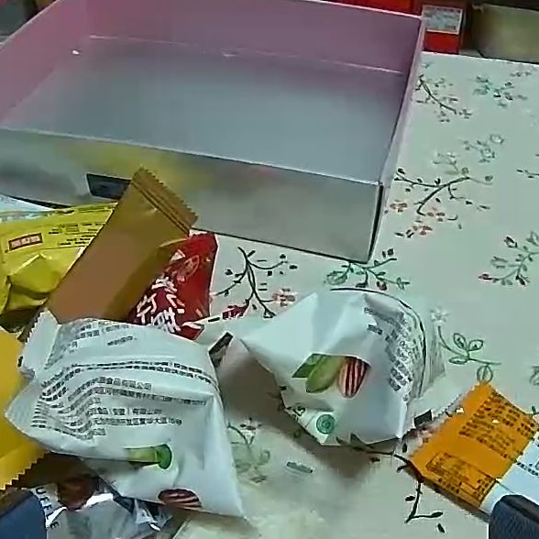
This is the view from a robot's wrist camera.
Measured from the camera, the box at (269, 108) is 0.40 metres away.
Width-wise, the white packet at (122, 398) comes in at 0.06 metres.
